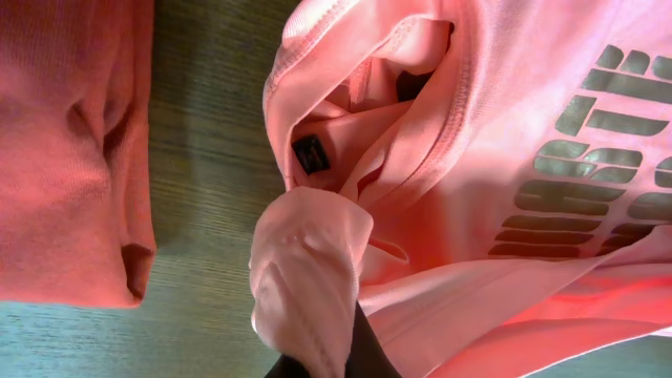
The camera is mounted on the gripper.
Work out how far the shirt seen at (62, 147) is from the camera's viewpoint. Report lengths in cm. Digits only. 10.4
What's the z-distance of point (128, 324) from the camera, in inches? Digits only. 7.6
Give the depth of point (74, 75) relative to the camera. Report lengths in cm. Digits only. 9.8
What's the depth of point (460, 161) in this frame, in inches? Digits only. 6.3
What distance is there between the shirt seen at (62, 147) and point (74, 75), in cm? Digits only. 2.3
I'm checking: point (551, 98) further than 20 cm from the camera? No
